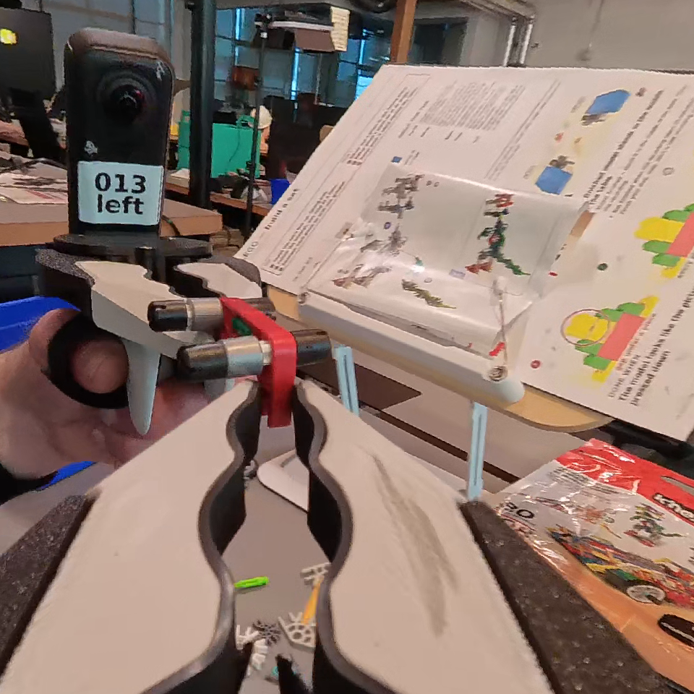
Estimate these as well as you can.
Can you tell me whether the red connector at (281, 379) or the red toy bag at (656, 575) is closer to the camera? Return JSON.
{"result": "red connector"}
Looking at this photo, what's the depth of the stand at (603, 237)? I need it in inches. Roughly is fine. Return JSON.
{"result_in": 18}
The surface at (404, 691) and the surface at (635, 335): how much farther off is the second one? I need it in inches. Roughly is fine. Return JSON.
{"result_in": 14}
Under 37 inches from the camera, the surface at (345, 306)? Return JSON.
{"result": true}
